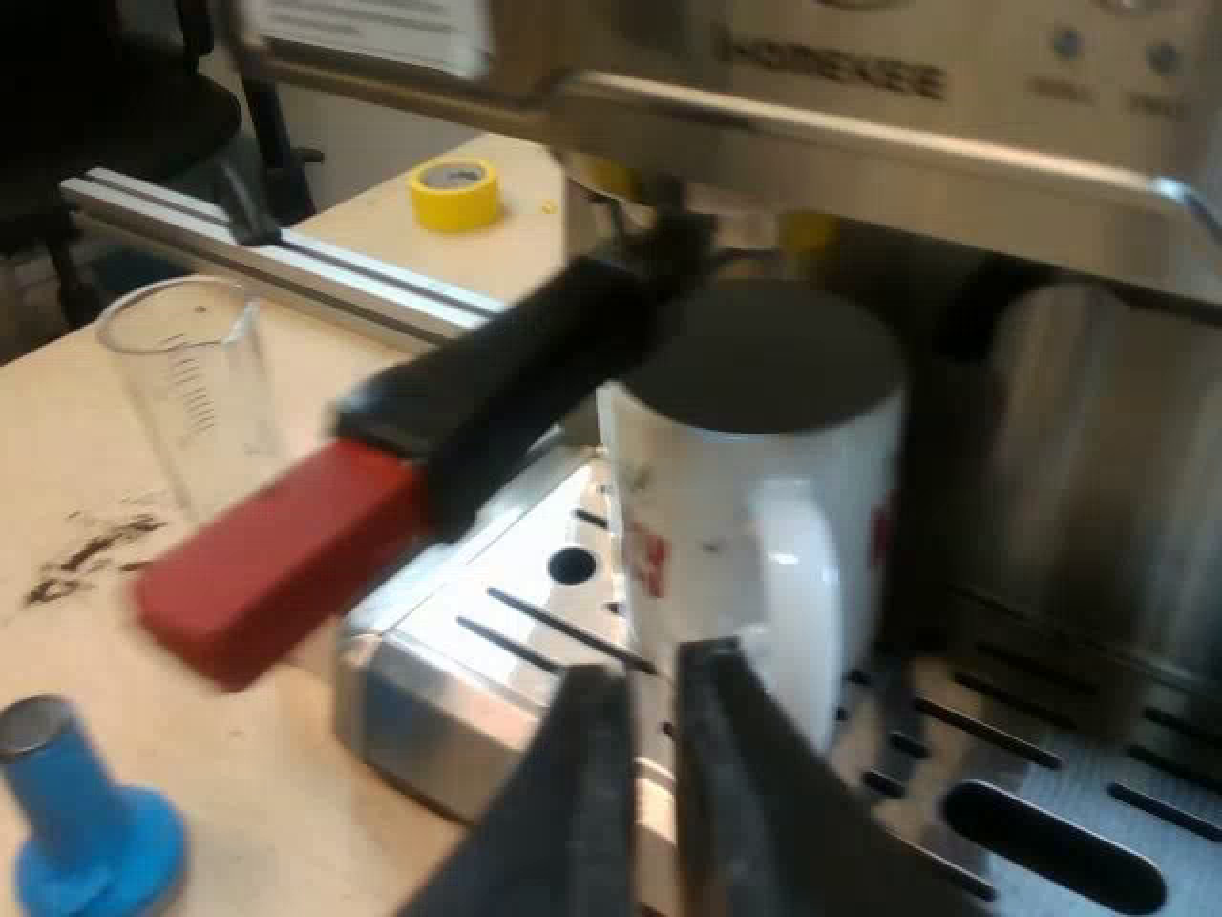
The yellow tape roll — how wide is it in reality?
Edge to edge, the yellow tape roll spans 5.8 cm.
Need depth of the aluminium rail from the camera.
The distance between the lens and the aluminium rail is 65.0 cm.
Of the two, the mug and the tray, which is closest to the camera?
Depth-wise, of the mug and the tray, the nearer is the mug.
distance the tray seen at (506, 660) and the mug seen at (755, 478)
The tray and the mug are 11.3 cm apart.
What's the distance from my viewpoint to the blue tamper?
Relative to the camera, the blue tamper sits at a depth of 34.0 cm.
